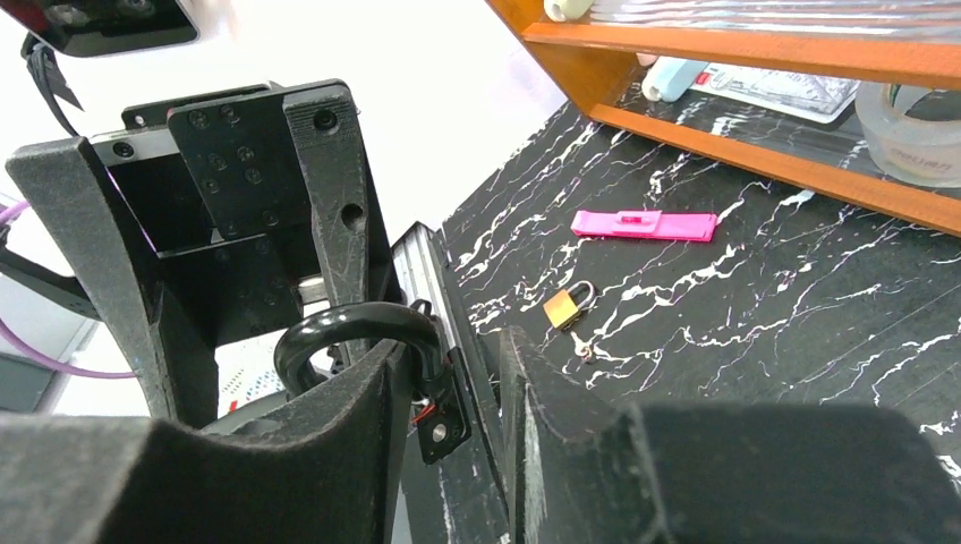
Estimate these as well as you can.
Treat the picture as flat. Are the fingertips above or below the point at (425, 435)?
Above
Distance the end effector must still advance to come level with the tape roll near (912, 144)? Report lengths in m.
Approx. 0.173 meters
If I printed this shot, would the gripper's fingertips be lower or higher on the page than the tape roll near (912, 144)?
Lower
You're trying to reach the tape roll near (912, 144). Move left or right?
Right
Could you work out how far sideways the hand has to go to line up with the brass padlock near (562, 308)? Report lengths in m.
Right by 0.096 meters
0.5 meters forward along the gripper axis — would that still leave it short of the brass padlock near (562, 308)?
No
